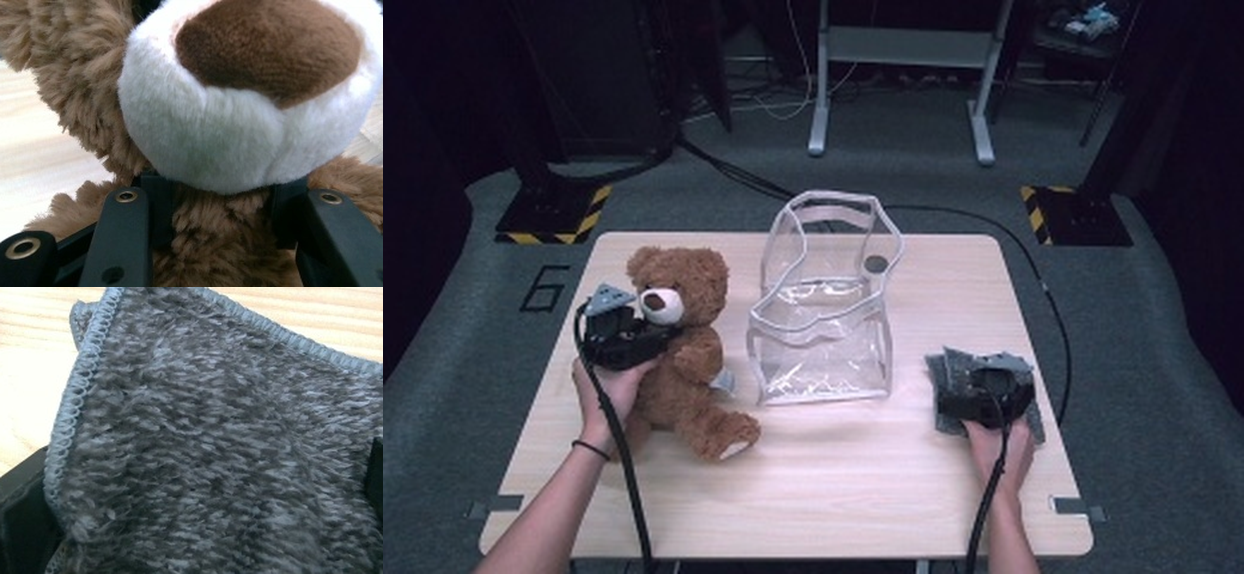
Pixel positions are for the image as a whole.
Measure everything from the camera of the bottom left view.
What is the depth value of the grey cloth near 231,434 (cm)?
roughly 7.3 cm
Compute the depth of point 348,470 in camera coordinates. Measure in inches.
roughly 3.1 in
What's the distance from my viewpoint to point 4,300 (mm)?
roughly 142 mm
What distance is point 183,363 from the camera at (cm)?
roughly 7.5 cm
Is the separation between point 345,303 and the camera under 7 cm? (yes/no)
no
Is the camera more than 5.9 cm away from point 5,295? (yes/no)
yes
